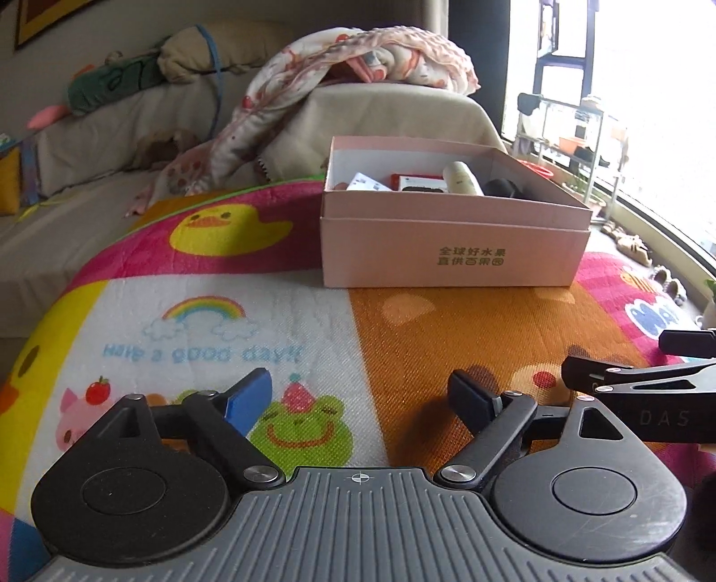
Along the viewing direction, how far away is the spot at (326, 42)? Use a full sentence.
Along the camera's viewing axis, the spot at (326, 42) is 448 mm out.

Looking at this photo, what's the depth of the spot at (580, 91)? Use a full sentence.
The z-distance from the camera to the spot at (580, 91) is 1837 mm.

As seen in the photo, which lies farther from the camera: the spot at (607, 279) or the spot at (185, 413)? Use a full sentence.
Between the spot at (607, 279) and the spot at (185, 413), the greater distance from the camera belongs to the spot at (607, 279).

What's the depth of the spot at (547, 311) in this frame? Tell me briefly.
The depth at the spot at (547, 311) is 212 mm.

